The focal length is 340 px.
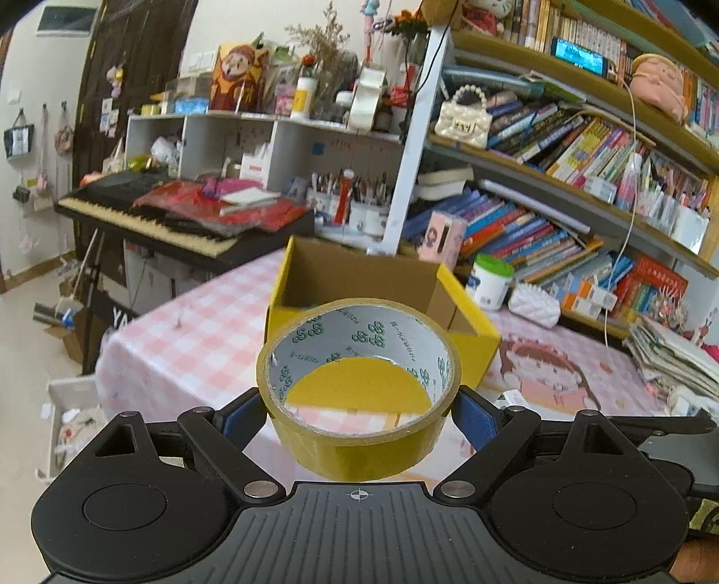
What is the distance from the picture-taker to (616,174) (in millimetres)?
618

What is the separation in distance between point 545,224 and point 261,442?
2.618 ft

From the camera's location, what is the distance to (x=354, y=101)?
25.40 inches

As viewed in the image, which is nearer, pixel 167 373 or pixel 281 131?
pixel 167 373

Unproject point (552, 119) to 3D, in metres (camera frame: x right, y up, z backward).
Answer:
(0.467, 0.466, -0.626)

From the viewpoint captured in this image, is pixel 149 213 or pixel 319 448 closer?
pixel 319 448

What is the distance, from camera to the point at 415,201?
0.828 m

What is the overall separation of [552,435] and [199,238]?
2.443ft

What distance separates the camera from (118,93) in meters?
1.219

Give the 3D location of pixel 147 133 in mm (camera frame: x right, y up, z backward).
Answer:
(-914, 755, -1074)

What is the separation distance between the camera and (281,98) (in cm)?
83.0

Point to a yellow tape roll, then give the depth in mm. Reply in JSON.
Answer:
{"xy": [360, 387], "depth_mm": 345}

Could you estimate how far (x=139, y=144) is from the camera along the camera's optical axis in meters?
1.072

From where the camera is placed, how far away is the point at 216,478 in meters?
0.064

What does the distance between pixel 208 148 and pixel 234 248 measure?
2.328 ft

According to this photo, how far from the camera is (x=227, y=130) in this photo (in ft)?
3.632

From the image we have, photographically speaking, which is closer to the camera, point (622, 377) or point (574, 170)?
point (622, 377)

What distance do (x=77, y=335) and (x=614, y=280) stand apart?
1938 mm

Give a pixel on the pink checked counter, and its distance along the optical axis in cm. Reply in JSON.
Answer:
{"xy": [201, 341], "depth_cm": 40.3}
